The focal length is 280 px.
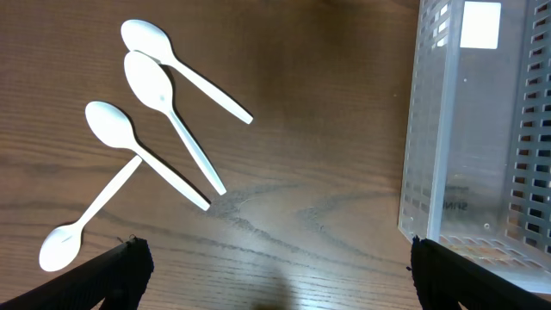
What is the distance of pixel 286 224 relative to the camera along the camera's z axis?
0.293 meters

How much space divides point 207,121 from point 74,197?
16.7 cm

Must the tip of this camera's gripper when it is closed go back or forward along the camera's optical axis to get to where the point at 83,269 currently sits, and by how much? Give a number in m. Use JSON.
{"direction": "back", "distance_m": 0.026}

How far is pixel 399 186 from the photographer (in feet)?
0.942

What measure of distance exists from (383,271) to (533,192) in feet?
0.514

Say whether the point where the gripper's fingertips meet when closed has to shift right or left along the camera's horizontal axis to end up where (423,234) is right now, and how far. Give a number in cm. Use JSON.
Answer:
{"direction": "right", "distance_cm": 11.6}

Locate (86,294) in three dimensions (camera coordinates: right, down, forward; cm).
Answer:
(-4.6, 3.3, 6.6)

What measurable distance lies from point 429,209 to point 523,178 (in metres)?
0.144

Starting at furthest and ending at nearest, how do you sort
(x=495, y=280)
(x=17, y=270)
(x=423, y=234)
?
(x=17, y=270), (x=423, y=234), (x=495, y=280)

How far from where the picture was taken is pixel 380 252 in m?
0.291

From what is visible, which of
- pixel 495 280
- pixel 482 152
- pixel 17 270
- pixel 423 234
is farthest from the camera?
pixel 17 270

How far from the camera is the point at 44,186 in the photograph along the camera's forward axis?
0.979 feet

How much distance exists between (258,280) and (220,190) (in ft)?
0.340

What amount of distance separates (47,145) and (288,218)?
26.9cm

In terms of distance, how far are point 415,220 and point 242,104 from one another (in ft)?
0.647

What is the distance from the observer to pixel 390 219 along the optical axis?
0.289m

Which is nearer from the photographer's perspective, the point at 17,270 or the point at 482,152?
the point at 482,152

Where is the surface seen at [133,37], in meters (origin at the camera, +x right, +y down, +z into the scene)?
(-0.149, -0.122, 0.286)

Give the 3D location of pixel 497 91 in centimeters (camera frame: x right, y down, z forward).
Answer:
(21.9, -6.4, 27.7)

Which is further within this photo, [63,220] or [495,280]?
[63,220]

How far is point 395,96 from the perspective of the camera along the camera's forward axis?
283mm

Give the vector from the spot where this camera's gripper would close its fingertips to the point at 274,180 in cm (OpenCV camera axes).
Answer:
(-0.3, -0.8, 19.6)

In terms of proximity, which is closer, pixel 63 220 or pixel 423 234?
pixel 423 234

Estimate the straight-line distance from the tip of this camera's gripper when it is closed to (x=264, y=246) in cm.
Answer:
20.9

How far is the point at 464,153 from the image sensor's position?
28.1cm

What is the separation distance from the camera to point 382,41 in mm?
281

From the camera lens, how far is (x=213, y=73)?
287 millimetres
